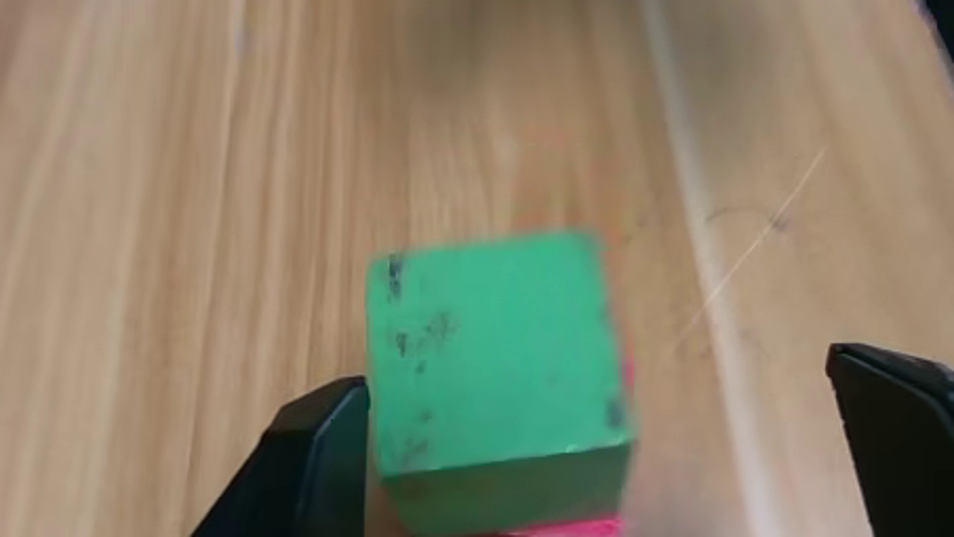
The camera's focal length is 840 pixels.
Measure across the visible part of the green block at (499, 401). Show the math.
Actual size ≈ 5.4 cm
Endpoints: (479, 242), (516, 528)
Size in pixels = √((516 − 479)² + (528 − 242)²) = 288 px
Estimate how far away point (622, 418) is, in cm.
13.3
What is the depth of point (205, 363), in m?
0.227
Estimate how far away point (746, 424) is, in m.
0.214
